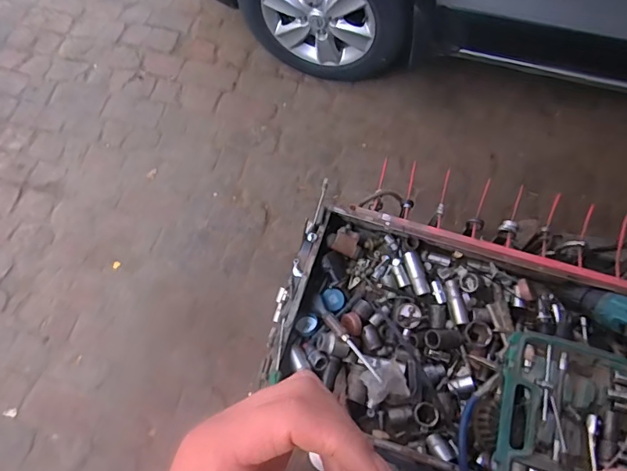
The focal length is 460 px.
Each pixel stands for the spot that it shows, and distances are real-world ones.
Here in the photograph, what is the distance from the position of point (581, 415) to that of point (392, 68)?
4.332 feet

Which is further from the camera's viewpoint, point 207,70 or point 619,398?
point 207,70

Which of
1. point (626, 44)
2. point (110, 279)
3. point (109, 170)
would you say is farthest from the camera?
point (109, 170)

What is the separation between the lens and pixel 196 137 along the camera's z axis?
1711mm

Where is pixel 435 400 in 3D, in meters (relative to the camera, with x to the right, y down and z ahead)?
(0.187, 0.252, 0.706)

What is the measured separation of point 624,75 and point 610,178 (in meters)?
0.316

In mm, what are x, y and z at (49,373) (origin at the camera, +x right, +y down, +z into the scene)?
(-809, 423, 1419)

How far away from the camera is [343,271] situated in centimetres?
78.8

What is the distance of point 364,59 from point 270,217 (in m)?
0.634

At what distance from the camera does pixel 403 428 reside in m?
0.702

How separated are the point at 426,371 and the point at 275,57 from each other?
1.463 metres

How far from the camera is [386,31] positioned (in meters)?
1.458

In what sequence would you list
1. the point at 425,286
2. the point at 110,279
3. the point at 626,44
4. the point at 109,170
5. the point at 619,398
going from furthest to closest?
the point at 109,170 > the point at 110,279 > the point at 626,44 > the point at 425,286 > the point at 619,398

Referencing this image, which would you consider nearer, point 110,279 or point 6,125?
point 110,279

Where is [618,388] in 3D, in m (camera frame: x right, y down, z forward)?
(0.428, 0.214, 0.648)

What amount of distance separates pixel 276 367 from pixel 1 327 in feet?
4.034

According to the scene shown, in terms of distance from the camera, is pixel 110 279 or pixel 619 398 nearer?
pixel 619 398

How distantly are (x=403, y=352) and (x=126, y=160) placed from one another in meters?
1.345

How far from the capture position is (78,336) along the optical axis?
146.5cm

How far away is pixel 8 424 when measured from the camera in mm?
1361

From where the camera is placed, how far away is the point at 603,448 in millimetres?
609

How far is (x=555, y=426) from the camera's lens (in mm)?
630

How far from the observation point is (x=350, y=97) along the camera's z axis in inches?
66.93
